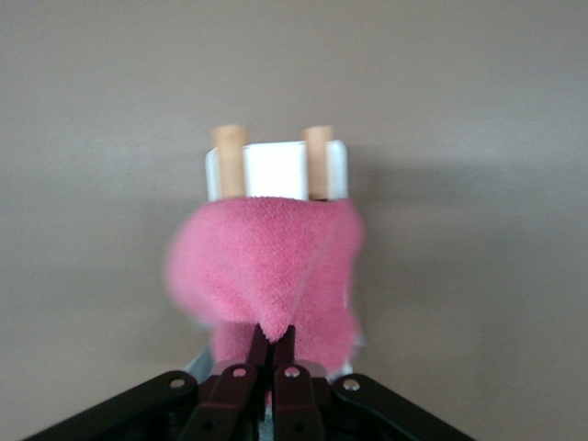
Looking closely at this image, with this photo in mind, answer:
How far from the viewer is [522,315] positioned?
30.8 cm

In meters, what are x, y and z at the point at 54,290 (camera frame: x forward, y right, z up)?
(0.298, -0.205, -0.056)

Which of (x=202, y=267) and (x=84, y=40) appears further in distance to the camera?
(x=84, y=40)

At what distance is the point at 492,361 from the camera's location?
0.31m

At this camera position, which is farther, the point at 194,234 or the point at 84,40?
the point at 84,40

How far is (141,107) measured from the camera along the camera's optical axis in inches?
10.91

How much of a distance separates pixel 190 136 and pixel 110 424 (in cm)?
22.8

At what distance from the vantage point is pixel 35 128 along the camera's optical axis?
278 millimetres

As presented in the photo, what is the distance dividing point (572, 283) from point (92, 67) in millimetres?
433

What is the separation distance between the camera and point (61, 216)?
0.947 ft

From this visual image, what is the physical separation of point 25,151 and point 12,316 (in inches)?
5.54

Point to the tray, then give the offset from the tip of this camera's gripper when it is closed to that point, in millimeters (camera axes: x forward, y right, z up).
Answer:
(276, 171), offset (109, -6, 103)

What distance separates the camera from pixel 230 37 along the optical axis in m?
0.27

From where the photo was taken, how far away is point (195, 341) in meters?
0.31

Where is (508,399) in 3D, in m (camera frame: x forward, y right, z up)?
(0.320, 0.192, -0.159)

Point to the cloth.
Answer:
[265, 262]

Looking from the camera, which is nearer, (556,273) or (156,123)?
(156,123)

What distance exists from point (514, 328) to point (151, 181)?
0.33m

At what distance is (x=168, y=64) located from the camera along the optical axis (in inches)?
10.74
